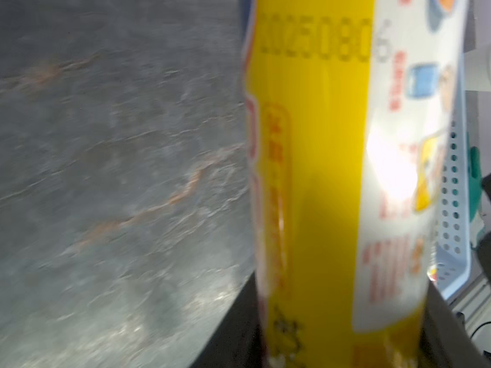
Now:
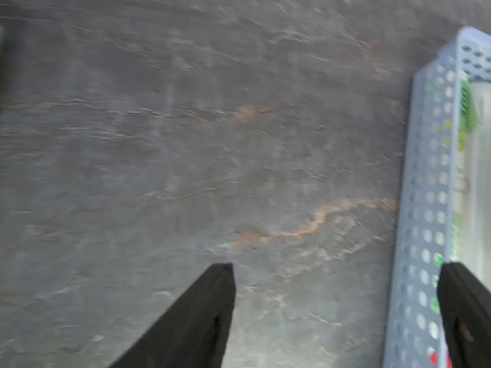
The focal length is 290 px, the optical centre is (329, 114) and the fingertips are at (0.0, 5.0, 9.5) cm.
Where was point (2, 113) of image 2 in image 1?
out of view
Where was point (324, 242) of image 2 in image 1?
[203, 200]
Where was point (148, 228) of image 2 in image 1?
out of view
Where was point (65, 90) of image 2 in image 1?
out of view
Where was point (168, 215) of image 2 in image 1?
out of view
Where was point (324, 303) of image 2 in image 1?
[216, 255]
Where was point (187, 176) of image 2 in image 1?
out of view
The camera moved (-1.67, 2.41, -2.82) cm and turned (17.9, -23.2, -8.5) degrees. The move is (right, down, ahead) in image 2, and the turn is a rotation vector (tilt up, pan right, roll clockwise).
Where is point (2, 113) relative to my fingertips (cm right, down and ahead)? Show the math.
In image 1: out of view, so can't triangulate
Estimated depth ≈ 20.3 cm
Right of the camera = (x - centre x) · depth / focal length = (2 - 329) · 20.3 / 290 = -22.9 cm
Down from the camera = (y - centre y) · depth / focal length = (113 - 114) · 20.3 / 290 = -0.1 cm
Offset = (right, down, depth) - fingertips = (-22.9, -0.1, 20.3) - (0.0, 5.0, 9.5) = (-22.9, -5.1, 10.8) cm
Is that point where the fingertips would close? no
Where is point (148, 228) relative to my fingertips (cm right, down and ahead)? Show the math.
In image 1: out of view, so can't triangulate
Estimated depth ≈ 21.9 cm
Right of the camera ≈ -13.7 cm
Down from the camera ≈ 8.1 cm
Offset = (right, down, depth) - fingertips = (-13.7, 8.1, 21.9) - (0.0, 5.0, 9.5) = (-13.7, 3.1, 12.4) cm
Is that point where the fingertips would close? no
